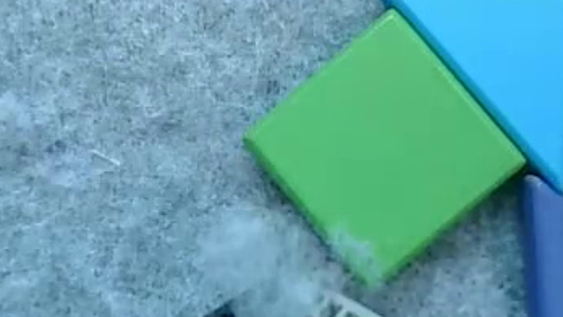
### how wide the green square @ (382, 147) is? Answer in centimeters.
About 3.4 cm, judging by the image.

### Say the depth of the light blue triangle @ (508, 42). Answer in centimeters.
Approximately 12.1 cm.

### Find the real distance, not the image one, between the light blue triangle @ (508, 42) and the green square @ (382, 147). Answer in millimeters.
~27 mm

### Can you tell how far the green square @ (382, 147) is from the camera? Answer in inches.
4.8 in, roughly.

